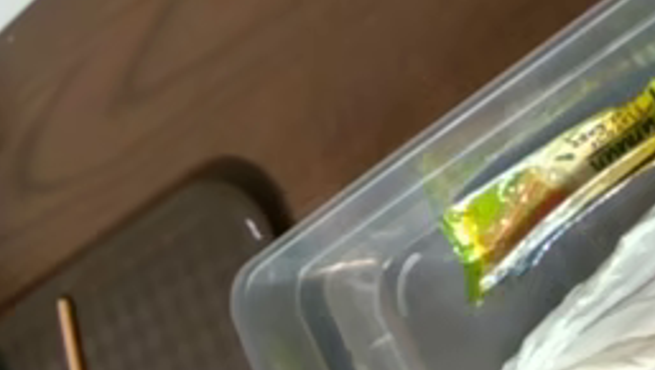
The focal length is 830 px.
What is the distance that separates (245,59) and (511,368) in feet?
0.806

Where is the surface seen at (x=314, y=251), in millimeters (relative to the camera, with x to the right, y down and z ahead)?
(-4, 27, 355)

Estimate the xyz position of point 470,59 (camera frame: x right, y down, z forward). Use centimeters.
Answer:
(7.1, -6.2, 40.0)

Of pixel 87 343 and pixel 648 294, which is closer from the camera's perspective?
pixel 648 294

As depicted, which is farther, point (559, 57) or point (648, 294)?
point (648, 294)

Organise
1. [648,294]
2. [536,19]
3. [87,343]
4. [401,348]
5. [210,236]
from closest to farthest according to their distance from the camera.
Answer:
[648,294] < [536,19] < [401,348] < [210,236] < [87,343]

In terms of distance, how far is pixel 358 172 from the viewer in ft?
1.425

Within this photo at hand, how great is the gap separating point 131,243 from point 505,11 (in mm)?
268

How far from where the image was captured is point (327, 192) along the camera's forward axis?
1.457 ft

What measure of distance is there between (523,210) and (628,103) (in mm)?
65

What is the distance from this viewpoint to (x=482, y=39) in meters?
0.396

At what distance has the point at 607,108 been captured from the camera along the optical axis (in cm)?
33.8

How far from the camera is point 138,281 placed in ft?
1.688

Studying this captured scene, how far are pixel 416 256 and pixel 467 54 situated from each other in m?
0.102

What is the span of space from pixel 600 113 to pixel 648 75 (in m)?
0.026

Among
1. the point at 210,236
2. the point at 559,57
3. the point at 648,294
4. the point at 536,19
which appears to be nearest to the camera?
the point at 559,57

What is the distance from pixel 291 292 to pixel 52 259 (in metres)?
0.258

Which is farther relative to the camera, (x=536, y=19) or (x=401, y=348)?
(x=401, y=348)

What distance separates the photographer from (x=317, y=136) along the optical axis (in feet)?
1.473

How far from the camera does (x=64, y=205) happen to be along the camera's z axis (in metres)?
0.557

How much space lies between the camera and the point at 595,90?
339 millimetres

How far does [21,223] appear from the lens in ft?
1.904

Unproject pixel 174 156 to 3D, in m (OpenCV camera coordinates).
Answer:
(-0.089, -0.018, 0.506)
